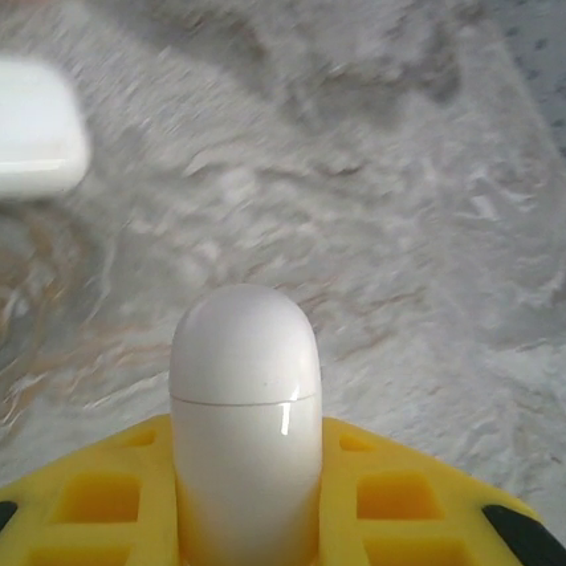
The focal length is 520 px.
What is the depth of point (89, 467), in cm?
7.0
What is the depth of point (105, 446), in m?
0.075
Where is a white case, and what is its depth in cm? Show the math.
Pixel: (247, 400)
Endpoints: (172, 428), (321, 428)
Apparent size = 321 - 172 = 149 px
Physical size ≈ 1.9 cm
Distance = focal length * physical size / apparent size = 520 * 1.9 / 149 = 6.6 cm
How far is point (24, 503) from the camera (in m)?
0.063
